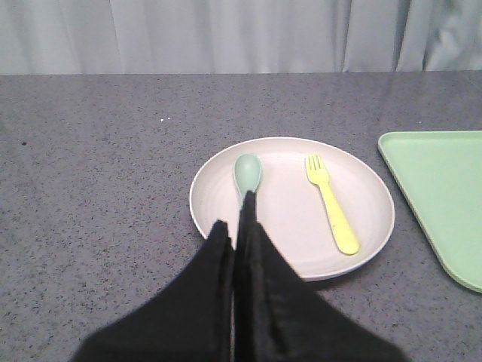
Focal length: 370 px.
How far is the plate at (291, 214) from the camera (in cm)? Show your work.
Physical size ≈ 22.0 cm
Opposite edges: (204, 165), (386, 241)
Size in pixels = √((386 - 204)² + (241 - 165)²) = 197 px
Distance = focal length · physical size / size in pixels = 370 · 22.0 / 197 = 41.3 cm
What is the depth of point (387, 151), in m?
0.52
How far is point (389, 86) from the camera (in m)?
0.70
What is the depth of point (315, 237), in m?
0.40
